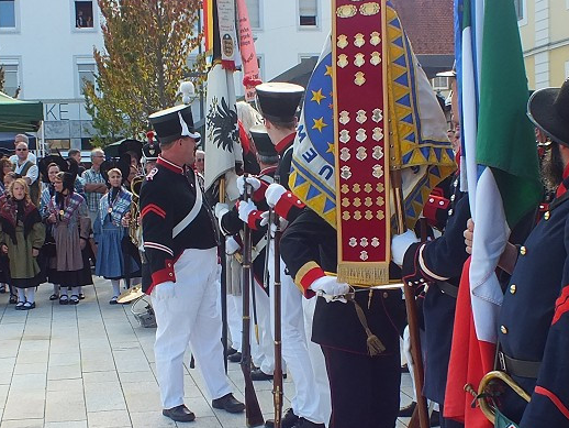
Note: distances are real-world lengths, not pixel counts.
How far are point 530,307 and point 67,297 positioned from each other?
1121 centimetres

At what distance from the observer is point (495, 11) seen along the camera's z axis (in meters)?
3.13

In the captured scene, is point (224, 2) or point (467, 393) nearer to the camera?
point (467, 393)

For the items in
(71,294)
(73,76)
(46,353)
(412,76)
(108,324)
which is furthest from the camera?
(73,76)

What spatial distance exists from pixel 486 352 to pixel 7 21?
39.1m

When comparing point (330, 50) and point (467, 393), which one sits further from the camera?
point (330, 50)

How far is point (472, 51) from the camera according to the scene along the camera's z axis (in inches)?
127

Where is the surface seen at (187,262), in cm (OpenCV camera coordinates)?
(-72, 36, 697)

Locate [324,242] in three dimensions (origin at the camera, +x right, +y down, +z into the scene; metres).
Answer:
(0.20, 0.14, 4.65)

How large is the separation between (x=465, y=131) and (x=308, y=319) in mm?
2867

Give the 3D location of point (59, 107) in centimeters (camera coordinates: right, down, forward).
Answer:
(-927, -437, 3900)

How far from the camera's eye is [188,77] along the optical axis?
18.7 meters

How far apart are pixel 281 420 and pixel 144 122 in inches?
490

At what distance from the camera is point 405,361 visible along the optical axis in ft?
26.1

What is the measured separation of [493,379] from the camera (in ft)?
9.40

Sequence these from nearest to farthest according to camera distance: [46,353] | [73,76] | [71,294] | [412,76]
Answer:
1. [412,76]
2. [46,353]
3. [71,294]
4. [73,76]

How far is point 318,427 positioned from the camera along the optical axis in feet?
20.4

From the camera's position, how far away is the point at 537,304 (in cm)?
275

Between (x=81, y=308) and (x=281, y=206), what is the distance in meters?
8.06

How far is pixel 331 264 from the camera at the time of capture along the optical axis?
183 inches

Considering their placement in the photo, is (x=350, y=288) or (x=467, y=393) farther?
(x=350, y=288)

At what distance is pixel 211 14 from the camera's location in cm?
716

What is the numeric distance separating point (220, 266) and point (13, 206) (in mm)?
6130
